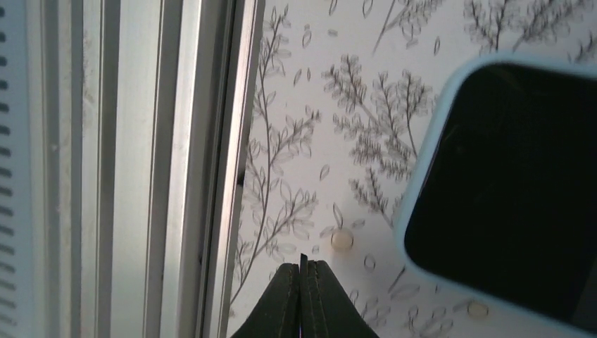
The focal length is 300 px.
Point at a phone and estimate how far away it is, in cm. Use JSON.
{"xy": [496, 227], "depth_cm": 9.9}
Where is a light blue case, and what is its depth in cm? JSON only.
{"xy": [426, 151], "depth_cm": 10.6}
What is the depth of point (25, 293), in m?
0.166
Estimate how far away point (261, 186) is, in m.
0.125
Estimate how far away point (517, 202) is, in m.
0.096
